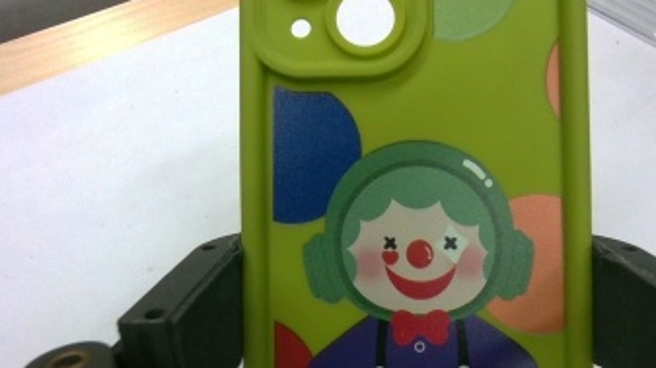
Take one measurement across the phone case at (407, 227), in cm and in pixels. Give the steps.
True size ~ 6.5 cm
Edge pixels: (244, 227), (588, 227)
Size in pixels = 588 - 244 = 344 px
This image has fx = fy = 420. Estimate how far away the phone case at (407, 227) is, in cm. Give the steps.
Distance from the camera = focal length * true size / size in pixels = 420 * 6.5 / 344 = 7.9 cm
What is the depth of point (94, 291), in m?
0.177
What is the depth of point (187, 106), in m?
0.237
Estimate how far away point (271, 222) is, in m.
0.081
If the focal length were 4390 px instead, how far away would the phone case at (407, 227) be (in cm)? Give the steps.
Distance from the camera = focal length * true size / size in pixels = 4390 * 6.5 / 344 = 83.0 cm
